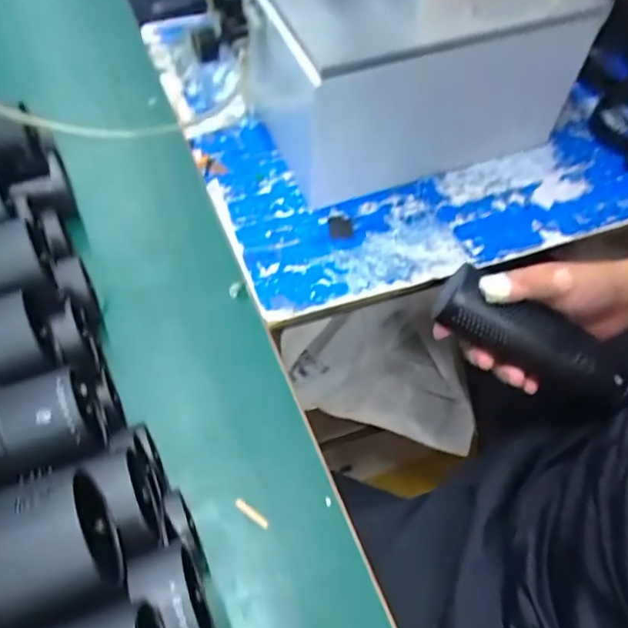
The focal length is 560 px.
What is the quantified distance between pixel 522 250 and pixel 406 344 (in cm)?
34.4

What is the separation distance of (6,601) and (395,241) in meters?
0.475

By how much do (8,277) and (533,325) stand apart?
37.3cm

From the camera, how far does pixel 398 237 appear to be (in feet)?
1.957

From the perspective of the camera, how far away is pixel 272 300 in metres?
0.540

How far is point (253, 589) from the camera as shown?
381 millimetres

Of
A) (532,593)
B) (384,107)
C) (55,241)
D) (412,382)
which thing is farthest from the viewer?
(412,382)

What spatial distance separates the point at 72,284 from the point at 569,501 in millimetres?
425

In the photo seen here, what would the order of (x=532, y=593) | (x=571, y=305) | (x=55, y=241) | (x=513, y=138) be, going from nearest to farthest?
(x=532, y=593)
(x=571, y=305)
(x=55, y=241)
(x=513, y=138)

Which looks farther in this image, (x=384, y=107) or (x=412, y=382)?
(x=412, y=382)

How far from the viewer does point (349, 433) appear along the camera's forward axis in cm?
88.4

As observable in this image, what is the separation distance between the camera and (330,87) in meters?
0.500

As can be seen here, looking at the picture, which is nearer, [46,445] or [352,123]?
[46,445]

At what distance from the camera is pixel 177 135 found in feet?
1.764

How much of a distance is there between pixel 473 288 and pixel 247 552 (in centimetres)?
25.8

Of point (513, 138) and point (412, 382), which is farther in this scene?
point (412, 382)

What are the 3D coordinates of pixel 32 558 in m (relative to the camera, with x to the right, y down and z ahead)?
(-0.107, 0.093, 0.208)

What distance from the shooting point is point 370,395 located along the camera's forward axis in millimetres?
901

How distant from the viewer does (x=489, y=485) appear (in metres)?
0.473

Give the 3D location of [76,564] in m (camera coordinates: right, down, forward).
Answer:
(-0.092, 0.098, 0.213)

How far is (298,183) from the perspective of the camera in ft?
2.056

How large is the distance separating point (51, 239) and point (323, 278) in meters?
0.247

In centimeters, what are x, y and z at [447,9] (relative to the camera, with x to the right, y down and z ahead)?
(16.8, -37.8, 74.0)
